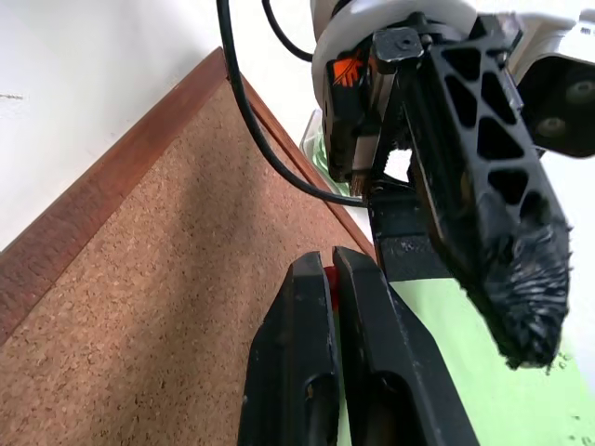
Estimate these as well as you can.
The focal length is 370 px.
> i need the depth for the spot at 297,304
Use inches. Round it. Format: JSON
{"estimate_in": 3}
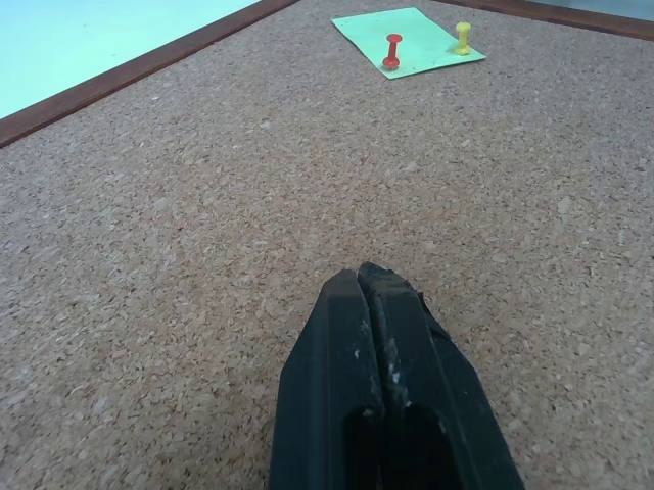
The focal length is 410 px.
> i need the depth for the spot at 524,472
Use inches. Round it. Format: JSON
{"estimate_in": 3}
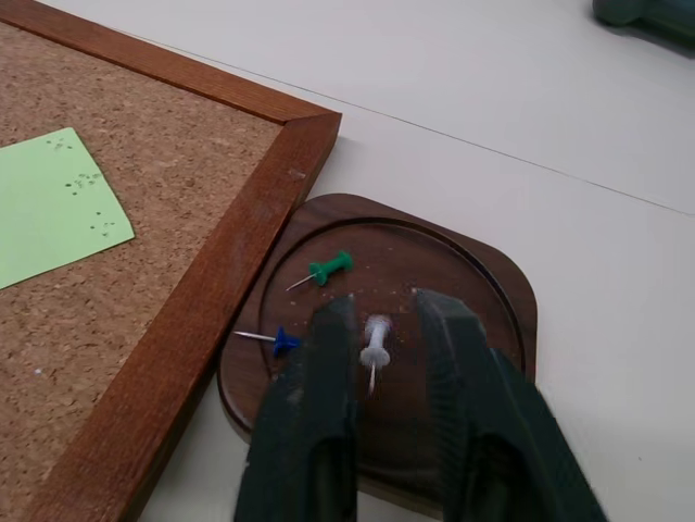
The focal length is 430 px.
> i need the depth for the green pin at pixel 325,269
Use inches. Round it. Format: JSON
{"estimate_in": 5}
